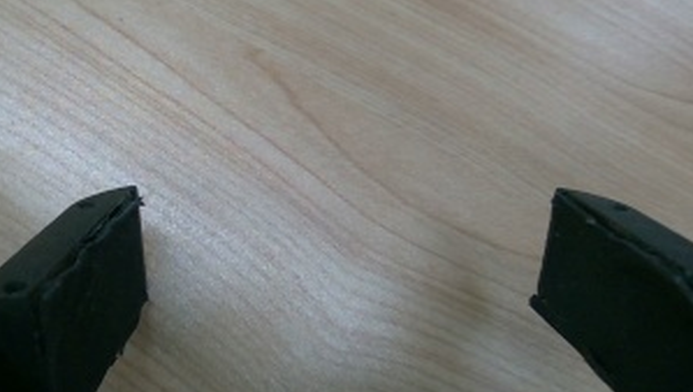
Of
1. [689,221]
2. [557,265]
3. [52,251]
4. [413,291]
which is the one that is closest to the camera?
[52,251]

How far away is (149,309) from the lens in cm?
10.1

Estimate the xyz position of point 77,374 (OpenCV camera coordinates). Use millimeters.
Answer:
(-37, 25, 67)

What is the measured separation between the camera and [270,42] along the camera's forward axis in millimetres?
124

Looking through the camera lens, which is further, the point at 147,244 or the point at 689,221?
the point at 689,221

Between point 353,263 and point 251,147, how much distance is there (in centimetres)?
3.5

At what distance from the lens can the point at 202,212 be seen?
0.357ft

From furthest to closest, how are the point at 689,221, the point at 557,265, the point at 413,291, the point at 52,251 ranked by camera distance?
the point at 689,221, the point at 413,291, the point at 557,265, the point at 52,251

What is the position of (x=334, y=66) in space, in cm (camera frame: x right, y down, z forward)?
(-0.3, -3.3, 12.7)

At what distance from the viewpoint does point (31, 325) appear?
0.058m

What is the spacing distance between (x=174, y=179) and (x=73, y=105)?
0.029 meters

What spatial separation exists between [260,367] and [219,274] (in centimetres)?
2.1

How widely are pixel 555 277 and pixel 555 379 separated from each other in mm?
35

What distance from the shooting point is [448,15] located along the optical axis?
0.139 m

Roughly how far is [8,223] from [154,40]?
5.3cm

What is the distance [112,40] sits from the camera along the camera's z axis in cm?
11.5

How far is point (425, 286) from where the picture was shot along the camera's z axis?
0.382ft

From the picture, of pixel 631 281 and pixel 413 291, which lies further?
pixel 413 291

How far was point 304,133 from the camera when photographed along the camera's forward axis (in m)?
0.120

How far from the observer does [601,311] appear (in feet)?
0.277

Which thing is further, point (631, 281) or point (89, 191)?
point (89, 191)

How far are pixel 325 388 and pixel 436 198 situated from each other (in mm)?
50

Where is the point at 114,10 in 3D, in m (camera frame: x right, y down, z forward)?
(-0.057, -0.046, 0.117)
